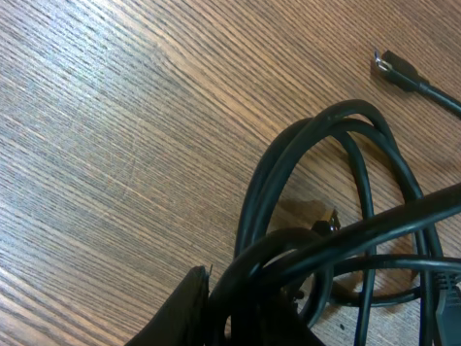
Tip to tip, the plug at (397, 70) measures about 30 mm.
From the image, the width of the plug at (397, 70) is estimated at 14 mm.
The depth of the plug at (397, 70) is 165 mm.
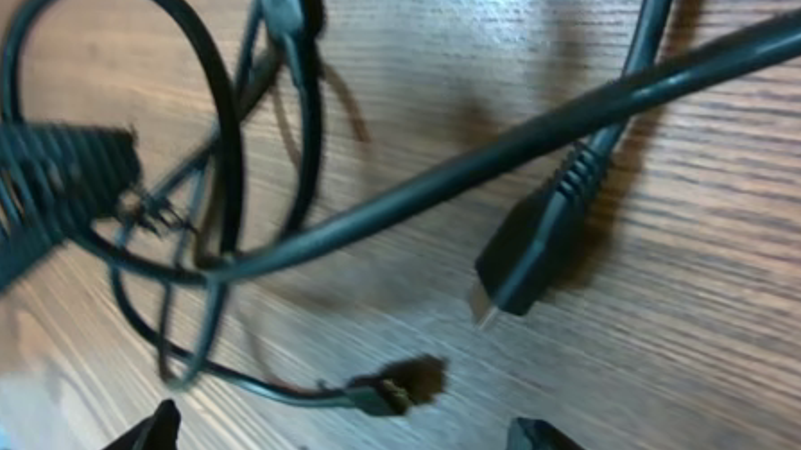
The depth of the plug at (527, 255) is 138 mm.
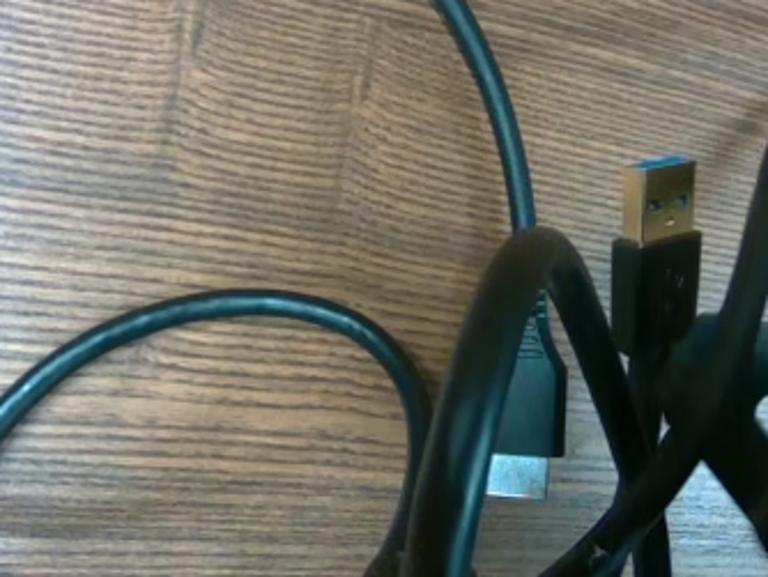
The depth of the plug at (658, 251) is 119 mm.
